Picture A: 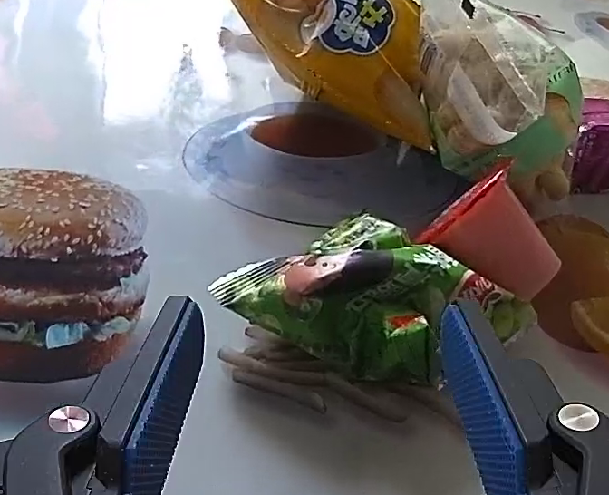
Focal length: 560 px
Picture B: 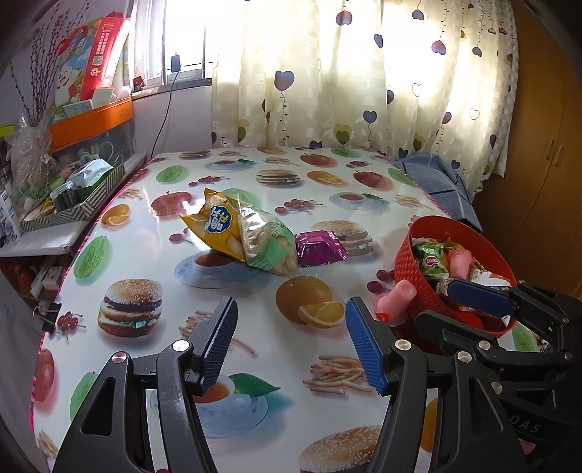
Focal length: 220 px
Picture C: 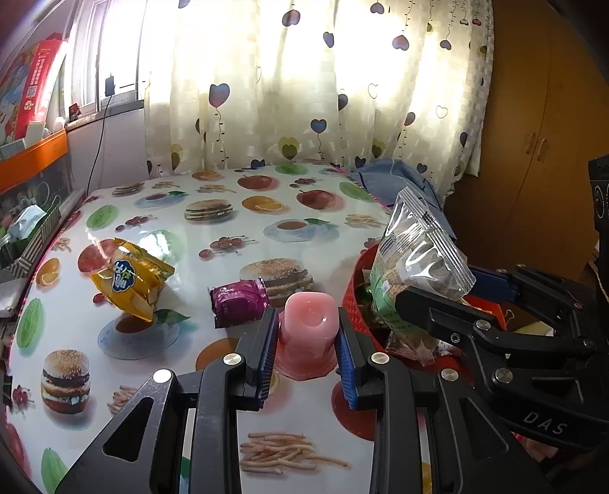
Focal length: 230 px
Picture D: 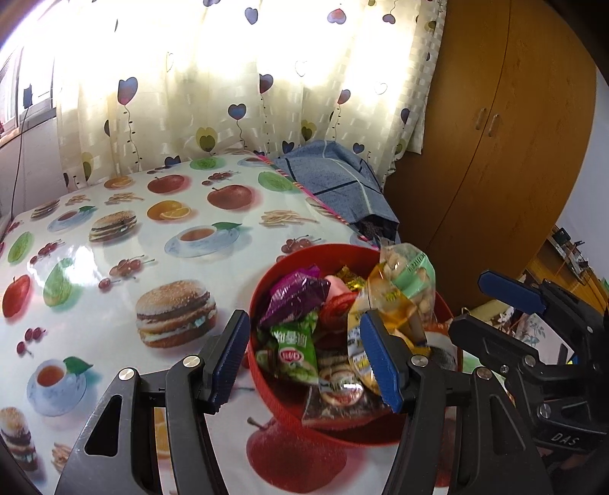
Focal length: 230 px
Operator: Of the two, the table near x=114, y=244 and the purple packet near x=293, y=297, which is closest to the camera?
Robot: purple packet
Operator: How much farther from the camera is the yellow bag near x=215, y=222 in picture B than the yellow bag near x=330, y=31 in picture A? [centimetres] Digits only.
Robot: 6.0
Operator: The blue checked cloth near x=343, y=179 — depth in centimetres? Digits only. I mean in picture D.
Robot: 62.0
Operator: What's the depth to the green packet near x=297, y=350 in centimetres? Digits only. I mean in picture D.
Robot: 16.2
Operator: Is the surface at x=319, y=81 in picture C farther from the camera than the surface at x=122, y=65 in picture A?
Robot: Yes.
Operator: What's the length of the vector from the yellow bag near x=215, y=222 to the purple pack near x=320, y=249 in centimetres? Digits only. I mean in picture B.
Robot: 13.1
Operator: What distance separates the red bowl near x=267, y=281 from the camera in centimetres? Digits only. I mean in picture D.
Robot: 21.4
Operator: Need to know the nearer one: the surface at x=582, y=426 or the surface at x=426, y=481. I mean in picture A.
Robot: surface at x=582, y=426
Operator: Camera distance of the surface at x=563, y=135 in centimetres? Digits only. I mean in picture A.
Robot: 19.2
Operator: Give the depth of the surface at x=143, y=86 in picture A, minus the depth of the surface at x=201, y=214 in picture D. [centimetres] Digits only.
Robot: -12.3
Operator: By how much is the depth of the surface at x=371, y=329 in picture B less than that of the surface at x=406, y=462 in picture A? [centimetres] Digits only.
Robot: 7.1
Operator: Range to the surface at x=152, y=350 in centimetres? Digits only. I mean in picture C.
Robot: 19.2
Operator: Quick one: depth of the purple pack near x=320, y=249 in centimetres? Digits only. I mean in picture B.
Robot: 26.7
